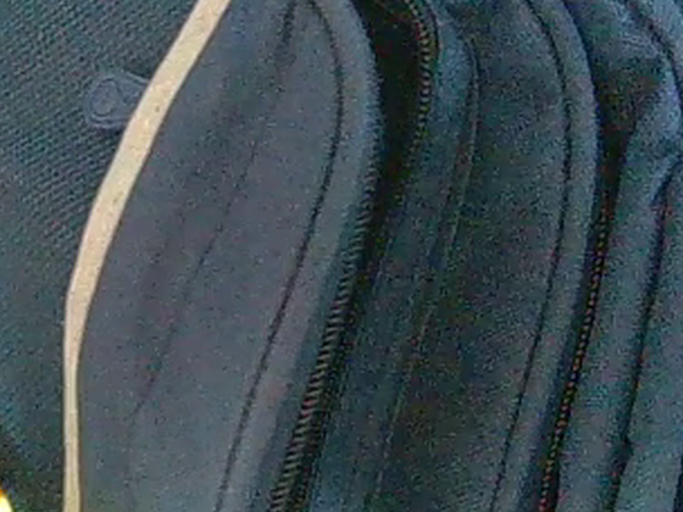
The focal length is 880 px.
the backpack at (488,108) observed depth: 19.1 centimeters
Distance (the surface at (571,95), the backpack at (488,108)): 1.6 centimeters
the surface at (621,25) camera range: 19.1 centimeters
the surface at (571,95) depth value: 18.7 centimeters
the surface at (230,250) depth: 17.4 centimeters
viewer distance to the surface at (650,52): 18.9 centimeters
